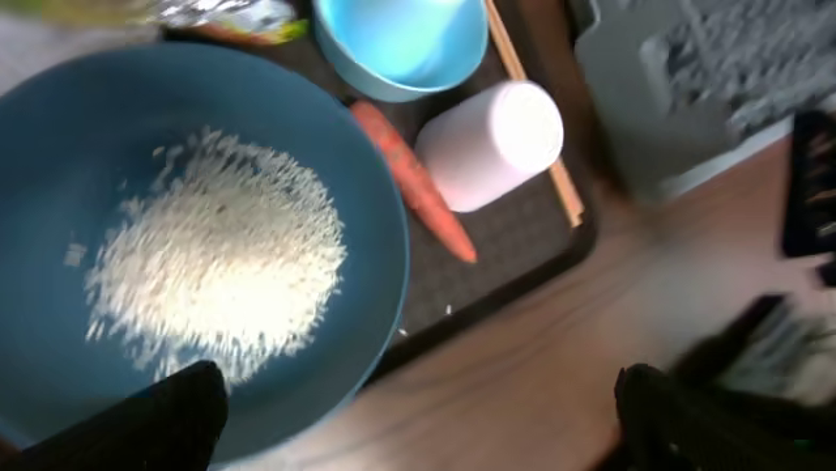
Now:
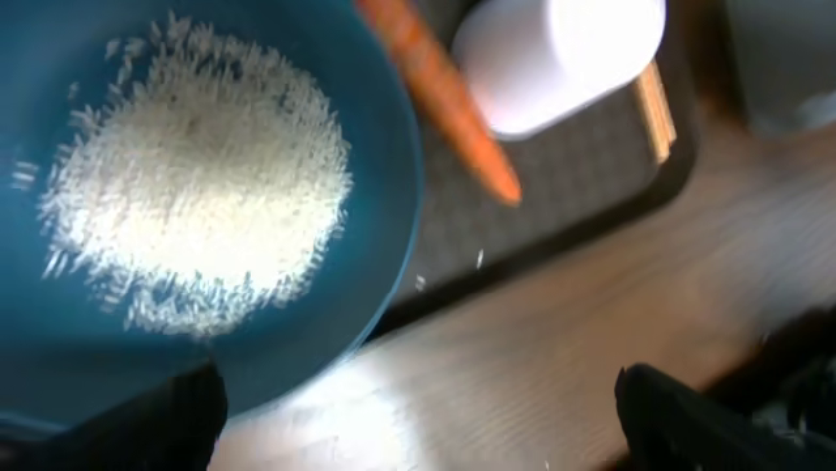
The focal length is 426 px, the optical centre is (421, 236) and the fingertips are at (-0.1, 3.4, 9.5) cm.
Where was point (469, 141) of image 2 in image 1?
[435, 216]
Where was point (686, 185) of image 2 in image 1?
[594, 244]
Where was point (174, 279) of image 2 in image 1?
[197, 341]
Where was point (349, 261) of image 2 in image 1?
[348, 316]
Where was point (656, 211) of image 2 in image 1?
[576, 266]
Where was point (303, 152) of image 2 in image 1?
[307, 231]
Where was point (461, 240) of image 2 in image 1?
[432, 297]
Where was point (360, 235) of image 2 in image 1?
[355, 293]
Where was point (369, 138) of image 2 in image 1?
[361, 216]
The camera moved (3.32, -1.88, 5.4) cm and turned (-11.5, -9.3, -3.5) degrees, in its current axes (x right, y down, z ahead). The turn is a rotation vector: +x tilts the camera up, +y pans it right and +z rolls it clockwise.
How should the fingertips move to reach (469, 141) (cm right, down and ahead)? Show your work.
Same point in image 1: (435, 216)
Lens distortion: small
Without the rotation = (435, 216) rotated by (11.5, 9.3, 3.5) degrees = (511, 130)
Shift in x = 511 - 469 = 42 px
Pixels from centre = 511 - 421 = 90 px
Depth = (focal length * move right - pixels from centre * move ahead) / shift = (426 * 3.32 - 90 * 5.4) / 42 = (1414.32 - 486) / 42 = 928.32 / 42 = 22.1 cm
Right of the camera = (x - centre x) * depth / focal length = (469 - 421) * 22.1 / 426 = 2.5 cm
Down from the camera = (y - centre y) * depth / focal length = (141 - 236) * 22.1 / 426 = -4.9 cm
From the fingertips = (right, down, depth) - fingertips = (2.5, -4.9, 22.1) - (-0.1, 3.4, 9.5) = (2.6, -8.3, 12.6) cm
Between the fingers? no
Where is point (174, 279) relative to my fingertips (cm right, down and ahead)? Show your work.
Same point in image 1: (197, 341)
Lens distortion: small
Without the rotation = (197, 341) rotated by (11.5, 9.3, 3.5) degrees = (280, 239)
Shift in x = 280 - 174 = 106 px
Pixels from centre = 280 - 421 = -141 px
Depth = (focal length * move right - pixels from centre * move ahead) / shift = (426 * 3.32 - (-141) * 5.4) / 106 = (1414.32 - (-761.4)) / 106 = 2175.72 / 106 = 20.5 cm
Right of the camera = (x - centre x) * depth / focal length = (174 - 421) * 20.5 / 426 = -11.9 cm
Down from the camera = (y - centre y) * depth / focal length = (279 - 236) * 20.5 / 426 = 2.1 cm
From the fingertips = (right, down, depth) - fingertips = (-11.9, 2.1, 20.5) - (-0.1, 3.4, 9.5) = (-11.8, -1.3, 11.0) cm
Between the fingers? no
